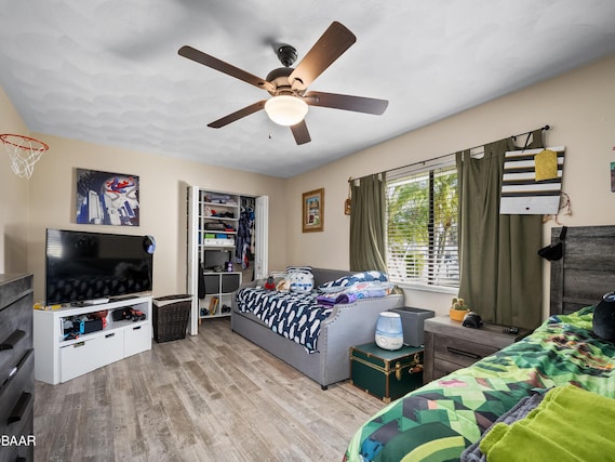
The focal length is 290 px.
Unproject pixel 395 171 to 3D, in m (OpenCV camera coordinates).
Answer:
(0.99, -0.68, 3.37)

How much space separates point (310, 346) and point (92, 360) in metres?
2.11

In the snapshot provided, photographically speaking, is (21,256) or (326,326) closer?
(326,326)

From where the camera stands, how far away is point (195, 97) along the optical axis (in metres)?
2.44

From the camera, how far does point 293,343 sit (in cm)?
283

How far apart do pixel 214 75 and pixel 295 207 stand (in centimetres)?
306

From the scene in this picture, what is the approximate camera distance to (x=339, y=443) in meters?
1.79

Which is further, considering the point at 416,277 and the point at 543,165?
the point at 416,277

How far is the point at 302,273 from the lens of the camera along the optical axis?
4.02m

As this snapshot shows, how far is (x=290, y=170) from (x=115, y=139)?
247 centimetres

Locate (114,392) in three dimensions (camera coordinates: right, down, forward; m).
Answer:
(-1.60, 1.33, 2.31)

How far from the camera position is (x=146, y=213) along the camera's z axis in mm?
3875

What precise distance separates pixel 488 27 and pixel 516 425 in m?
2.01

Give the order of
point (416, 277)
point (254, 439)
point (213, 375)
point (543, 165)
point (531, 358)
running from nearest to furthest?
point (531, 358)
point (254, 439)
point (543, 165)
point (213, 375)
point (416, 277)

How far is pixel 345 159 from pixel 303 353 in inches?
102

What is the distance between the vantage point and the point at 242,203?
5.05 metres

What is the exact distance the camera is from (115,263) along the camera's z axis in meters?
3.16

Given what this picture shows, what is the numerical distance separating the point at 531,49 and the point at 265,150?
2739 millimetres

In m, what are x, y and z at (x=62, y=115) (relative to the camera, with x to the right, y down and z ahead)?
(-2.43, -1.14, 2.74)

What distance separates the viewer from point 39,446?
165 cm

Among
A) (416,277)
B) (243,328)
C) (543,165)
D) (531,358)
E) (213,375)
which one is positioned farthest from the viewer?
(243,328)

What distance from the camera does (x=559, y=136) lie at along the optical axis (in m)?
2.21

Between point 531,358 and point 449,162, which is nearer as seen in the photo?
point 531,358
